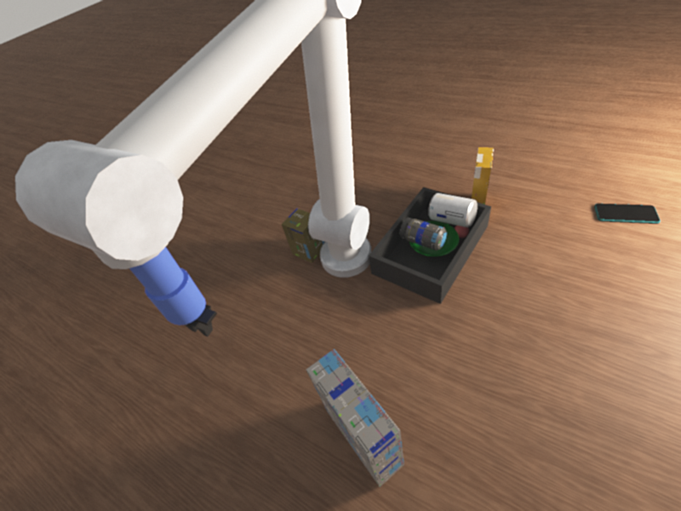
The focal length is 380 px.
Input: Hey, which is nearer the camera, the point at (x=190, y=322) or the point at (x=62, y=476)?
Output: The point at (x=190, y=322).
Input: Which lies at a shorter distance from the camera: the box at (x=358, y=416) or the point at (x=292, y=244)?
Output: The box at (x=358, y=416).
Input: So how far is the phone at (x=626, y=213) from the box at (x=358, y=416)?
Output: 928 millimetres.
Input: How far does the point at (x=231, y=89) sit from the point at (x=578, y=500)?
Output: 837 millimetres.
Input: For this photo, is the phone at (x=626, y=213) or the point at (x=17, y=177) closer to the camera?
Output: The point at (x=17, y=177).
Input: Tell me the distance from the camera to the point at (x=150, y=308).
Output: 1059 millimetres.
